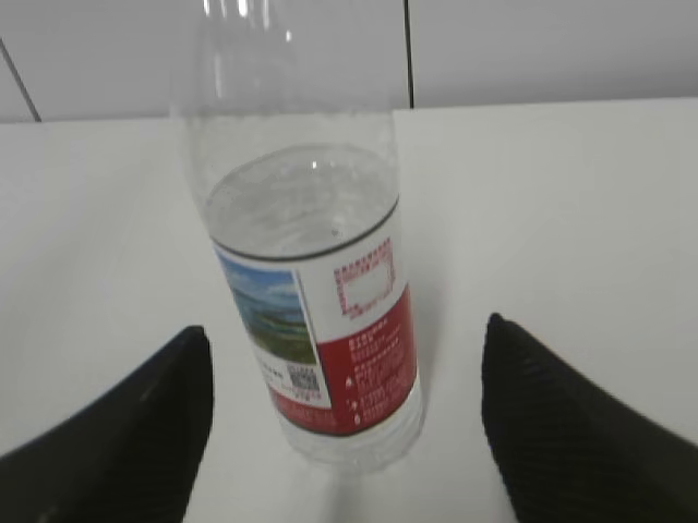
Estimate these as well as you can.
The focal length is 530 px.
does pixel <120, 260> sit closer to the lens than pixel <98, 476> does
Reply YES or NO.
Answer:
NO.
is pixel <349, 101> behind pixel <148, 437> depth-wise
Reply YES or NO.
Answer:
YES.
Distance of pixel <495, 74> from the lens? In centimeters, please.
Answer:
Approx. 48.4 cm.
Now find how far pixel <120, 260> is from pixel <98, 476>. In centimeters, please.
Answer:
Approx. 31.9 cm.
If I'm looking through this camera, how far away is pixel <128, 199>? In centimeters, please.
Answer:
Approx. 42.6 cm.
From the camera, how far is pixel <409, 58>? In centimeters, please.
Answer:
Approx. 47.6 cm.
